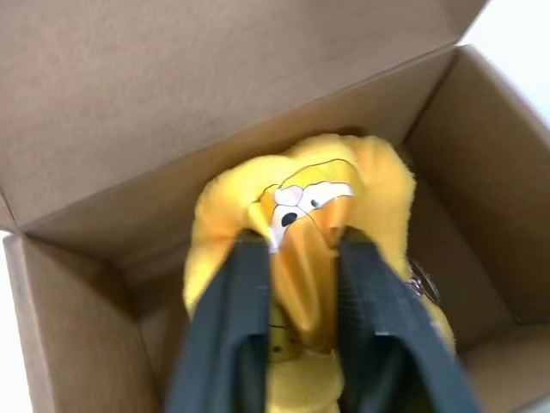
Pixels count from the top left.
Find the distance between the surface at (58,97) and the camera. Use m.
0.094 meters

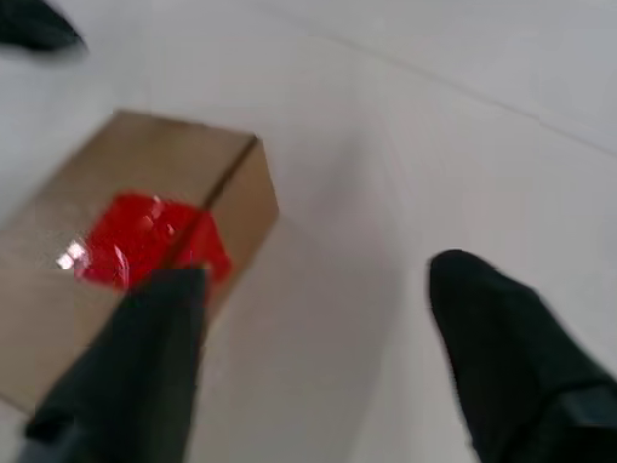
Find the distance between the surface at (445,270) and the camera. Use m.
0.092 meters

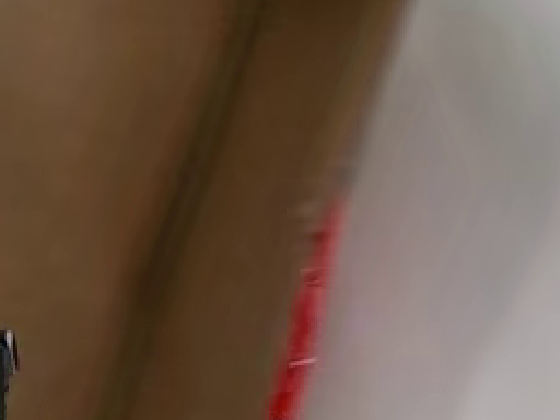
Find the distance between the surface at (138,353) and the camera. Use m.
0.195 meters

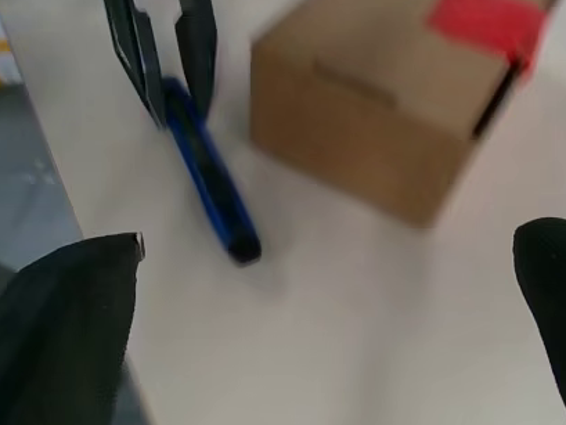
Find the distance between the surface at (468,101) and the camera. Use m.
0.192 meters

